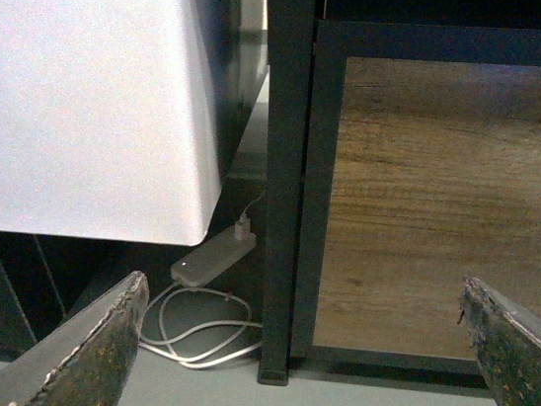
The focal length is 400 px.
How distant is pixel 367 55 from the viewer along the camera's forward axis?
1.109 ft

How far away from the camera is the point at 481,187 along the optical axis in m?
0.398

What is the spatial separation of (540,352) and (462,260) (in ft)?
1.364

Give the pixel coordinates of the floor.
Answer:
[199,398]

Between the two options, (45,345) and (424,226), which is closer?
(45,345)

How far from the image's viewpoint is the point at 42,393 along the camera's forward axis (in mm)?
62

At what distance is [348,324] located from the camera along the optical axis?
1.769ft

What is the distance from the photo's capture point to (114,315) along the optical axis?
3.19 inches

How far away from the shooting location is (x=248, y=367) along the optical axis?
26.94 inches

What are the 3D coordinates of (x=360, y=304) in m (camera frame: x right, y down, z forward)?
(0.118, 0.133, 0.513)

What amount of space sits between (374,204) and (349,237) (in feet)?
0.168

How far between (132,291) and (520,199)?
1.391 ft

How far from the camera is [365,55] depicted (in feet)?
1.110

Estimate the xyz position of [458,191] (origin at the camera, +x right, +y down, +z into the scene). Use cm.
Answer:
(19.2, -1.2, 40.2)

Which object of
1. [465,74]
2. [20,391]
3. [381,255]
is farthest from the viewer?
[381,255]

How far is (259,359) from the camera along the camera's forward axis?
696 millimetres

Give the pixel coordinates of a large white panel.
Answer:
(81, 92)

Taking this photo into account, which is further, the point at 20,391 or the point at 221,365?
the point at 221,365

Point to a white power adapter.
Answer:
(210,257)

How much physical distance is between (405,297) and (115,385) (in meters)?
0.466
